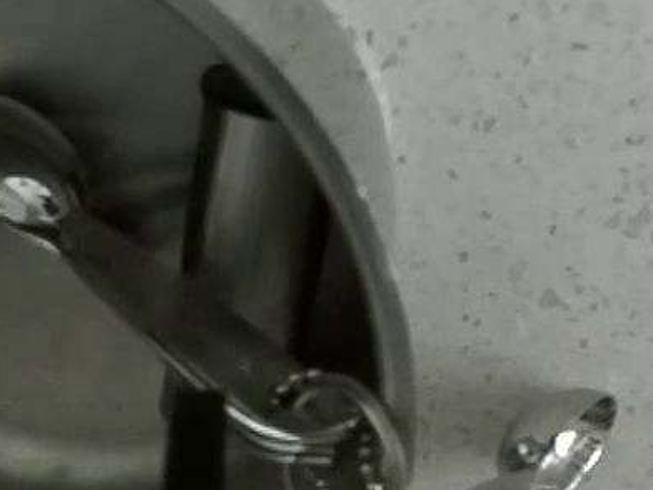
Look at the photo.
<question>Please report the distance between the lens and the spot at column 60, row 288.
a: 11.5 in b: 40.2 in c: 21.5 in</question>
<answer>a</answer>
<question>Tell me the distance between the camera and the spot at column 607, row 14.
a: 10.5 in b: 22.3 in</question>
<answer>a</answer>
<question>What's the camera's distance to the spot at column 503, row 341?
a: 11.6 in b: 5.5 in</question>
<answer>a</answer>
